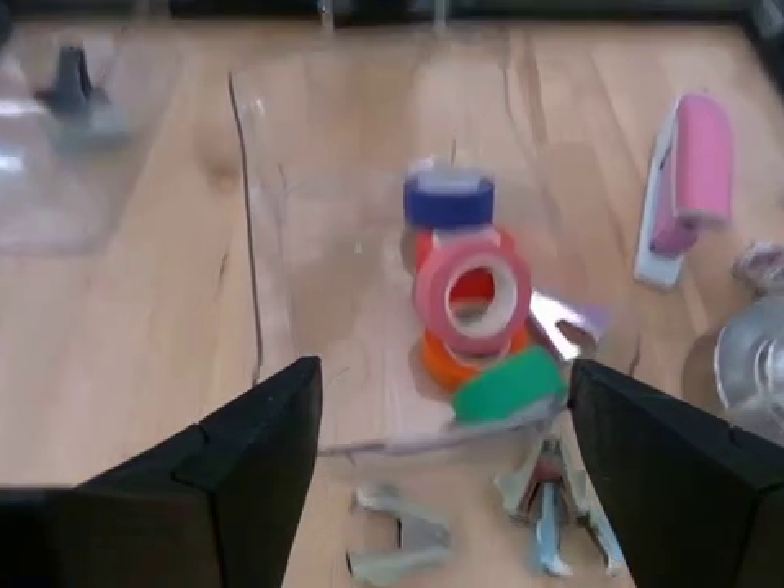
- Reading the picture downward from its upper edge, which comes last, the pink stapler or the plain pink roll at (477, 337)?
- The plain pink roll.
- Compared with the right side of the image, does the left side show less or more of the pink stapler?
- Less.
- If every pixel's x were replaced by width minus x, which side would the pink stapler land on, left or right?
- Left.
